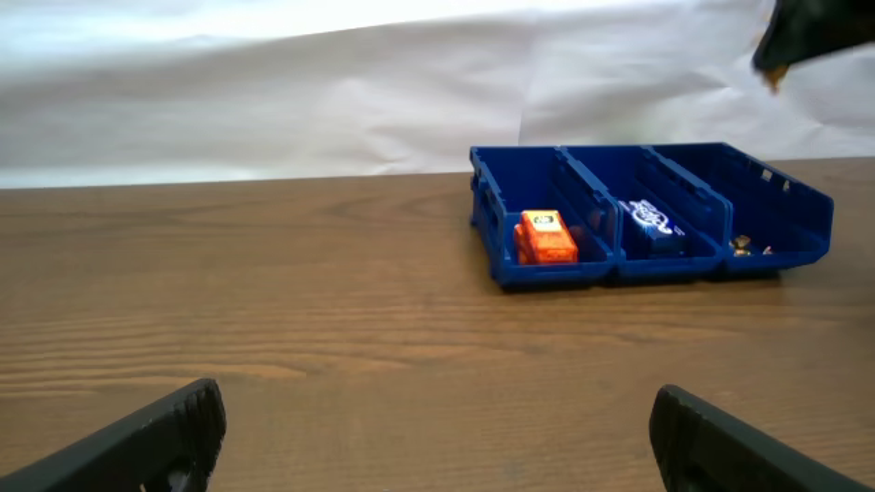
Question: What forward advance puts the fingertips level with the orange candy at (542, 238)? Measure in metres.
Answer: Around 0.290 m forward.

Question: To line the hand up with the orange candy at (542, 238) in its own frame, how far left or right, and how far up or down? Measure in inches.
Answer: Move the gripper 3.2 in to the right and 3.7 in down.

